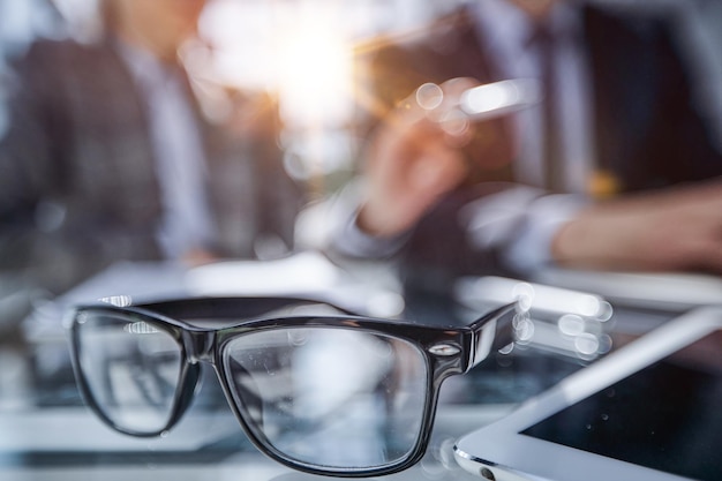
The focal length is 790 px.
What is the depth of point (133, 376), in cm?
28.3
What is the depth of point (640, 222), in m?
0.373
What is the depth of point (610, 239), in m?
0.381
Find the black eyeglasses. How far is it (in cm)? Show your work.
Pixel: (281, 374)
Opposite edges: (74, 357), (503, 346)
Span in the image = √((503 − 74)² + (357 − 346)²) = 429 px
True span ≈ 14.0 cm
Distance = focal length × true span ÷ span in the image = 790 × 14.0 ÷ 429 = 25.8 cm
